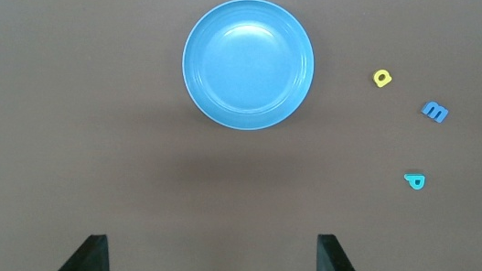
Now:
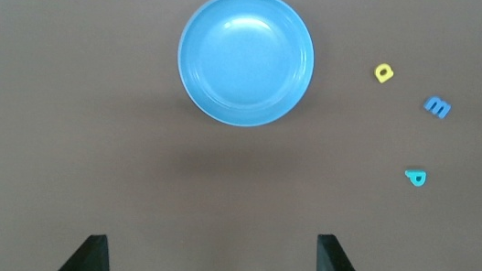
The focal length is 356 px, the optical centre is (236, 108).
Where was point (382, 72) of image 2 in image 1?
[381, 78]
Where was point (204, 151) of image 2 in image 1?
[207, 155]
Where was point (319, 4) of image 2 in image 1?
[319, 11]
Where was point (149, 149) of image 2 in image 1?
[153, 153]
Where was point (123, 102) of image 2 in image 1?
[128, 106]
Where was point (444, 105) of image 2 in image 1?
[441, 110]
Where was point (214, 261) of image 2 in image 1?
[216, 264]
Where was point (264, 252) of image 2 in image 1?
[266, 255]
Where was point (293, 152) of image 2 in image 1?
[294, 156]
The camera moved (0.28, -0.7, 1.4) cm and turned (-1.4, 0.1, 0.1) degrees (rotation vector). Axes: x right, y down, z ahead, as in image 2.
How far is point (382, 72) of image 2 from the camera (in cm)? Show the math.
Same point in image 1: (381, 78)
Lens distortion: small
With the camera's turn undone = (381, 78) rotated by (1.4, -0.1, -0.1) degrees = (381, 69)
Shift in y = 69 - 72 = -3 px, too small to triangulate
Depth by eye ≈ 54.5 cm
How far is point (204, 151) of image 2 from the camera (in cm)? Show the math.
Same point in image 1: (207, 155)
Lens distortion: small
With the camera's turn undone = (207, 155) rotated by (1.4, -0.1, -0.1) degrees = (207, 146)
Shift in y = 146 - 151 = -5 px, too small to triangulate
Depth by eye ≈ 57.7 cm
